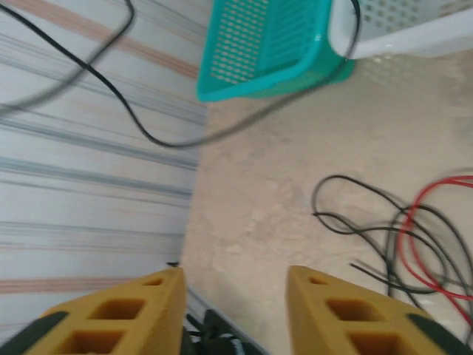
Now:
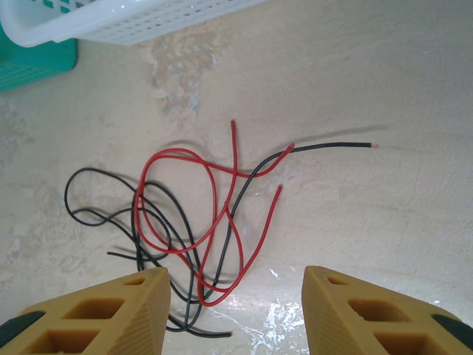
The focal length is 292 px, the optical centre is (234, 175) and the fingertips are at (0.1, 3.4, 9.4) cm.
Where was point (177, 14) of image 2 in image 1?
out of view
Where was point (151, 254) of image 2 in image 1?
[406, 283]
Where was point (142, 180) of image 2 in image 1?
[415, 203]
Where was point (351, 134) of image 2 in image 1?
out of view
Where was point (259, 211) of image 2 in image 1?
out of view
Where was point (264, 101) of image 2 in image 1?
out of view
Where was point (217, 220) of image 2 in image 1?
out of view
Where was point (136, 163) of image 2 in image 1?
[404, 181]
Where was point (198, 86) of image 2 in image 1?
out of view
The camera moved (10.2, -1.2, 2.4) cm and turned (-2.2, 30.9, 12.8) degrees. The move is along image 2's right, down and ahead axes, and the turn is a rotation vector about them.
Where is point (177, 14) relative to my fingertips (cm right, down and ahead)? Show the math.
In image 1: out of view, so can't triangulate
Estimated depth ≈ 23.6 cm
Right of the camera ≈ -4.7 cm
Down from the camera ≈ -13.2 cm
From the fingertips = (right, down, depth) - fingertips = (-4.7, -13.2, 23.6) - (0.1, 3.4, 9.4) = (-4.8, -16.6, 14.2) cm
Would the fingertips close on that exact spot? no
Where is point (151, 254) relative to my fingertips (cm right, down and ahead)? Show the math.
In image 1: (406, 283)
Lens distortion: small
With the camera's turn undone = (406, 283) rotated by (2.2, -30.9, -12.8) degrees = (247, 237)
Disparity in x = 247 - 151 = 96 px
Pixels from centre = 247 - 234 = 13 px
Depth = (focal length · move right - pixels from centre · move ahead) / disparity = (292 · 10.2 - 13 · 2.4) / 96 = (2978.4 - 31.2) / 96 = 2947.2 / 96 = 30.7 cm
Right of the camera = (x - centre x) · depth / focal length = (151 - 234) · 30.7 / 292 = -8.7 cm
Down from the camera = (y - centre y) · depth / focal length = (254 - 175) · 30.7 / 292 = 8.3 cm
From the fingertips = (right, down, depth) - fingertips = (-8.7, 8.3, 30.7) - (0.1, 3.4, 9.4) = (-8.8, 4.9, 21.3) cm
Would the fingertips close on that exact spot? no
